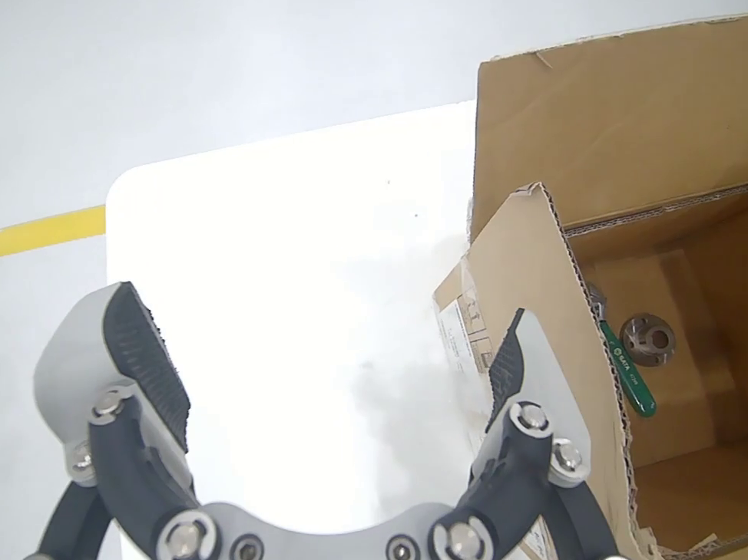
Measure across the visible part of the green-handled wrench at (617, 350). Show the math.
Real size ≈ 14.3 cm
Edges: (588, 290), (649, 417)
Size in pixels = √((649 − 588)² + (417 − 290)²) = 141 px
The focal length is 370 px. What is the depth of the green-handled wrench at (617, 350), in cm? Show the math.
Distance from the camera = focal length × real size / size in pixels = 370 × 14.3 / 141 = 37.5 cm
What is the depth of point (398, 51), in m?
1.215
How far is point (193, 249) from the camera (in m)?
0.452
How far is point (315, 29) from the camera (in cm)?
125.5
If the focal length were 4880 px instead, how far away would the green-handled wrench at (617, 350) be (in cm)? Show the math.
Distance from the camera = focal length × real size / size in pixels = 4880 × 14.3 / 141 = 494.9 cm
